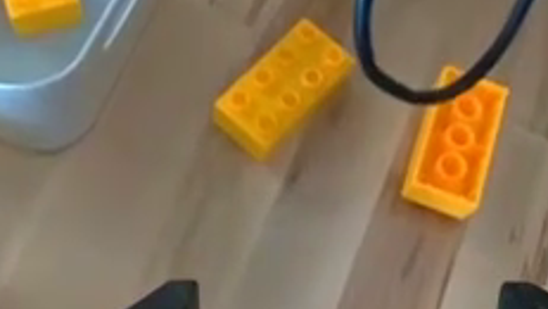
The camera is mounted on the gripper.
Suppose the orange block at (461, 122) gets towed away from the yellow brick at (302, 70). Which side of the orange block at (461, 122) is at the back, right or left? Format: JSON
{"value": "left"}
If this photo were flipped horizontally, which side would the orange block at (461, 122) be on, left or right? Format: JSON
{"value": "left"}
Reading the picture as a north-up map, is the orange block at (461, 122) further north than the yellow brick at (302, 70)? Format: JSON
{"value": "no"}
